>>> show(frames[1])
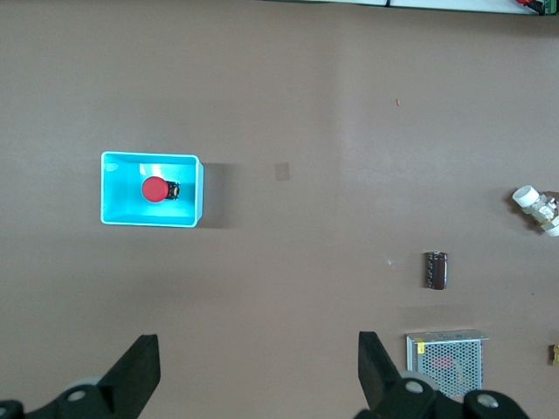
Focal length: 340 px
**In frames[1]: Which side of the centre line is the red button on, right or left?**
Left.

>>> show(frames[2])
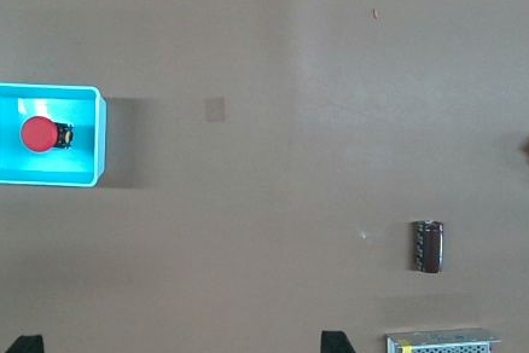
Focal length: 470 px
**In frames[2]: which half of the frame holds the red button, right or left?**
Left.

